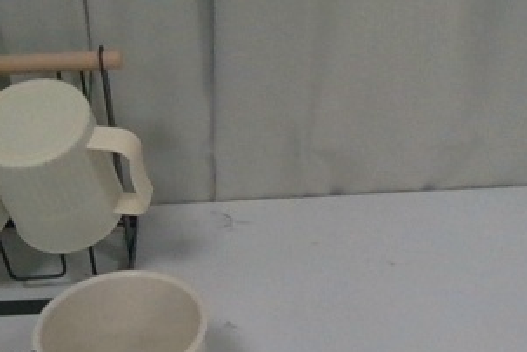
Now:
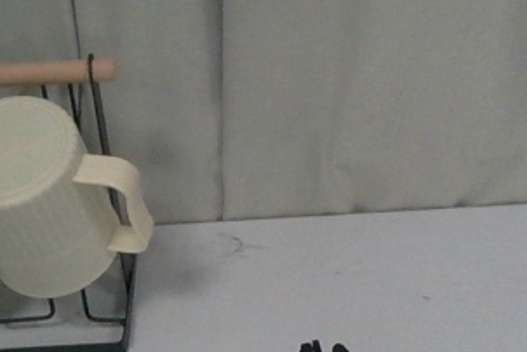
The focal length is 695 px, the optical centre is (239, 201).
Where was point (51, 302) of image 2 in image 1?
[63, 260]
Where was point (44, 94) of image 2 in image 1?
[60, 79]
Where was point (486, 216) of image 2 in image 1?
[449, 198]
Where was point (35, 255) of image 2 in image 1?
[53, 211]
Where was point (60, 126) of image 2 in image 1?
[75, 101]
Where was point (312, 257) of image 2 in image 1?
[293, 230]
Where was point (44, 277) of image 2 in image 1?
[59, 233]
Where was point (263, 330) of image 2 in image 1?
[247, 288]
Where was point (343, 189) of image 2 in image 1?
[321, 171]
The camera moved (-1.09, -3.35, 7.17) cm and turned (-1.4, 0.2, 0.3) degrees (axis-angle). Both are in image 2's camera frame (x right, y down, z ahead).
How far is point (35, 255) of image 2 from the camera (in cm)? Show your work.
In image 1: (53, 211)
Lens distortion: small
Without the rotation = (53, 211) rotated by (1.4, -0.2, -0.3) degrees = (50, 195)
Shift in y = 195 - 255 = -60 px
Pixels from centre = 195 - 201 = -6 px
Depth = (focal length * move down - pixels from centre * move ahead) / shift = (695 * (-3.35) - (-6) * 7.17) / (-60) = (-2328.25 - (-43.02)) / (-60) = -2285.23 / (-60) = 38.1 cm
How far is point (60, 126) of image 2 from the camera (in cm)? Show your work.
In image 1: (75, 101)
Lens distortion: small
Without the rotation = (75, 101) rotated by (1.4, -0.2, -0.3) degrees = (71, 84)
Shift in y = 84 - 126 = -42 px
Pixels from centre = 84 - 201 = -117 px
Depth = (focal length * move down - pixels from centre * move ahead) / shift = (695 * (-3.35) - (-117) * 7.17) / (-42) = (-2328.25 - (-838.89)) / (-42) = -1489.36 / (-42) = 35.5 cm
